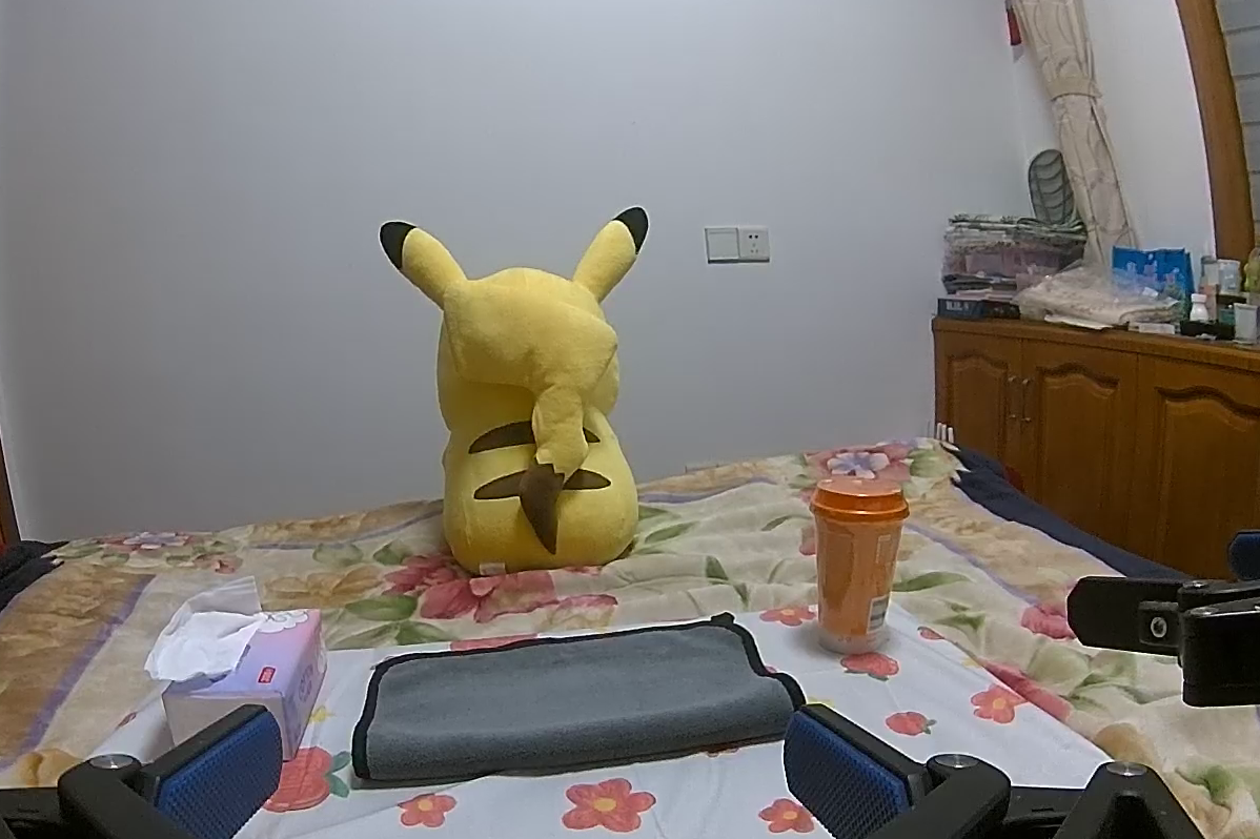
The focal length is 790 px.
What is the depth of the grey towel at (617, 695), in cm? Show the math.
Real size ≈ 29.6 cm
Opposite edges: (356, 729), (782, 675)
Size in pixels = √((782 − 356)² + (729 − 675)²) = 429 px
Depth = focal length × real size / size in pixels = 790 × 29.6 / 429 = 54.5 cm
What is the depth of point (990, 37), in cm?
172.3
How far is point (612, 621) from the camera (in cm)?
76.0
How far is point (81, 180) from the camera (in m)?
1.596
